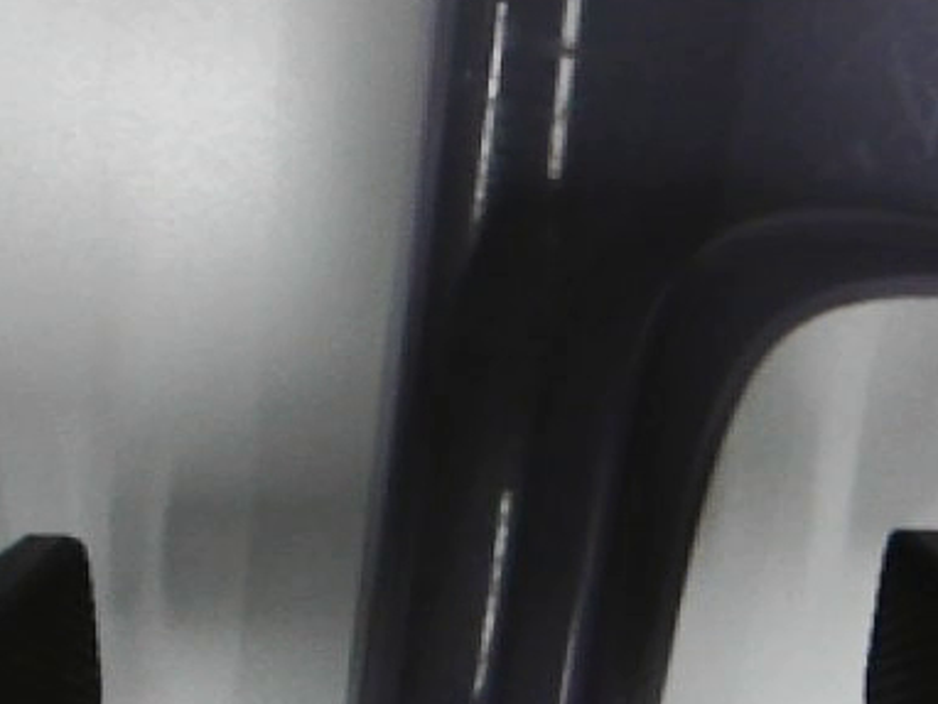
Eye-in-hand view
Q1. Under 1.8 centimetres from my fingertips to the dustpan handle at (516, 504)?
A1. no

